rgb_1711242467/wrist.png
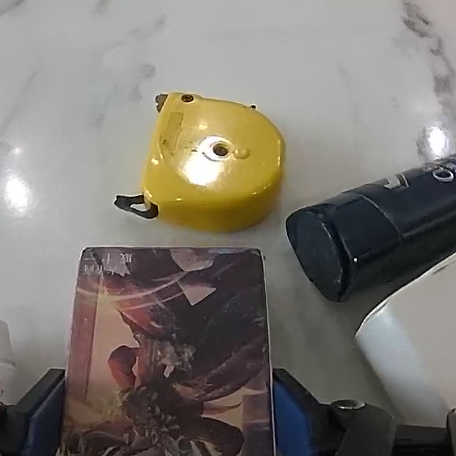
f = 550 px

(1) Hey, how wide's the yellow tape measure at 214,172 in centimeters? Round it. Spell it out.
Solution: five centimetres
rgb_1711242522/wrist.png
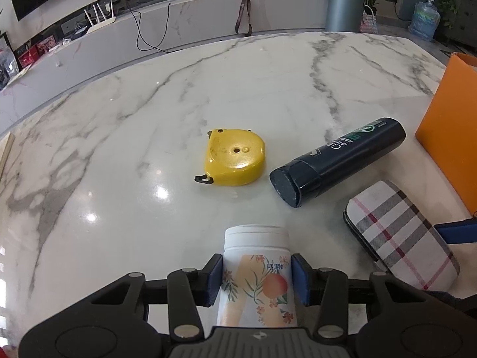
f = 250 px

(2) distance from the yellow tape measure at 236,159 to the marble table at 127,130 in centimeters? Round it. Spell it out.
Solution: fifteen centimetres
